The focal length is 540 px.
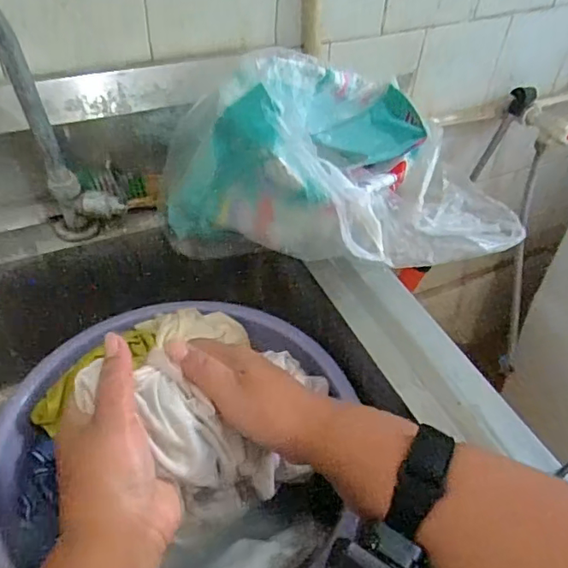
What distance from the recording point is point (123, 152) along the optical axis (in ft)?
1.938

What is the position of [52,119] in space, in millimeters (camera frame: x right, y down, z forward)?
(-231, -164, 537)

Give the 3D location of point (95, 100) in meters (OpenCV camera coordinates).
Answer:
(-0.194, -0.189, 0.555)

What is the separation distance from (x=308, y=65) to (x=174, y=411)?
349 millimetres

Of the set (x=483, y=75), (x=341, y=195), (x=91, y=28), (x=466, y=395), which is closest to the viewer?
(x=466, y=395)

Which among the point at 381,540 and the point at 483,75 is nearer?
the point at 381,540

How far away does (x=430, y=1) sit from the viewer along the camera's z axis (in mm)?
694

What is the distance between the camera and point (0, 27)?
16.12 inches

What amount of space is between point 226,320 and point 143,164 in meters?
0.201

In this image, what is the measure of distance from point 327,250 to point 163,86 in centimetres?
25.9

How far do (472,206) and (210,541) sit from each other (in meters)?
0.429

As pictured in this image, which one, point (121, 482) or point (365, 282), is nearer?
point (121, 482)

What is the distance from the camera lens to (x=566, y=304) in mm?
999

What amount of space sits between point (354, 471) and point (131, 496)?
0.434ft

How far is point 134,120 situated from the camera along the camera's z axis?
58.2cm

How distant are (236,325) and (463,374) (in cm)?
23.9

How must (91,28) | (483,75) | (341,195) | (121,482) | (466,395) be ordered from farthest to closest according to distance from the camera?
(483,75) → (91,28) → (341,195) → (466,395) → (121,482)

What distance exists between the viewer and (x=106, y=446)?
12.10 inches

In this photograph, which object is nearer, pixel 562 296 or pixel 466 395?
pixel 466 395

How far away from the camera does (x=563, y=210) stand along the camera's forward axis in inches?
41.98

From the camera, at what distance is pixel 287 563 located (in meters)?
0.438

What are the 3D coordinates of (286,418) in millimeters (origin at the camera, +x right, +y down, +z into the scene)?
(2, 85, 342)

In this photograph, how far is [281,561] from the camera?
440 millimetres
